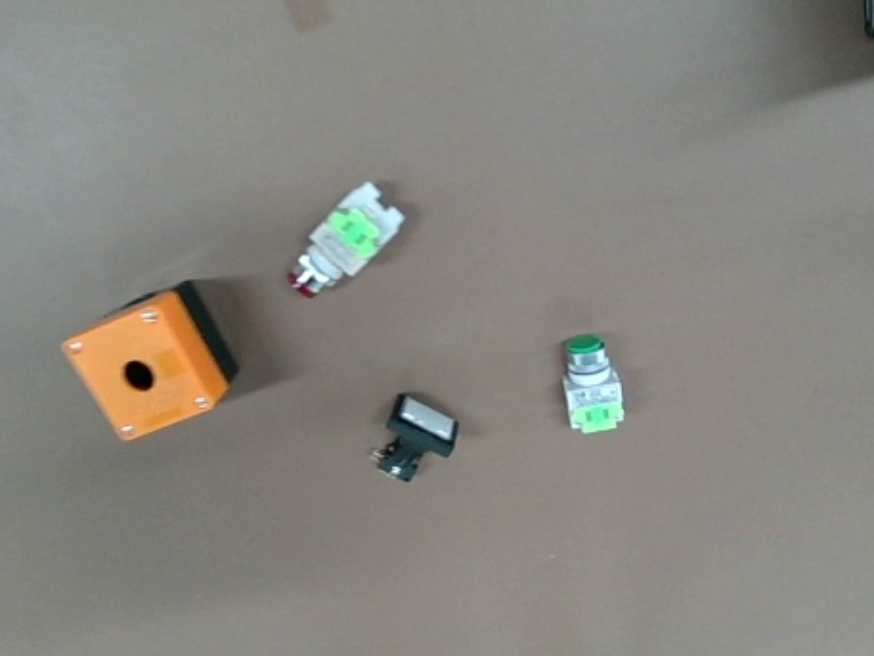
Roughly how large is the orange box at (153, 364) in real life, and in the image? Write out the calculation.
True size ~ 9.3 cm
Edge pixels: (94, 396), (219, 330)
Apparent size = sqrt((219 - 94)**2 + (396 - 330)**2) = 141 px
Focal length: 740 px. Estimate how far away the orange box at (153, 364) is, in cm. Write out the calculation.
Depth = focal length * true size / apparent size = 740 * 9.3 / 141 = 48.8 cm
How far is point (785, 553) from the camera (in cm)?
59.3
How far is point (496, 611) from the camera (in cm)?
62.6
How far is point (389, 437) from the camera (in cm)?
56.2
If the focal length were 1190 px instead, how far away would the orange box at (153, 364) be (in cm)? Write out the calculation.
Depth = focal length * true size / apparent size = 1190 * 9.3 / 141 = 78.5 cm
